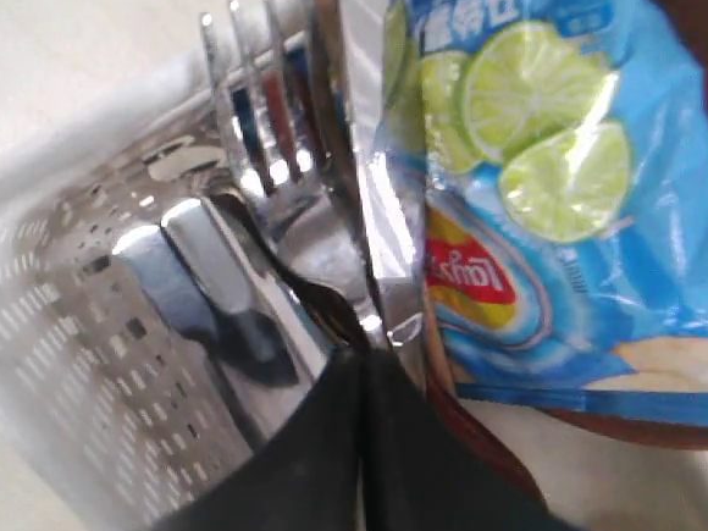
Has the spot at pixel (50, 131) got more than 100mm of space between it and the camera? Yes.
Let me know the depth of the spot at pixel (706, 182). 11.5cm.
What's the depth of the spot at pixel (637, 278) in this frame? 12.1cm.
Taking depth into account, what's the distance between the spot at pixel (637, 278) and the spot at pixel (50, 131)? 15.8cm.
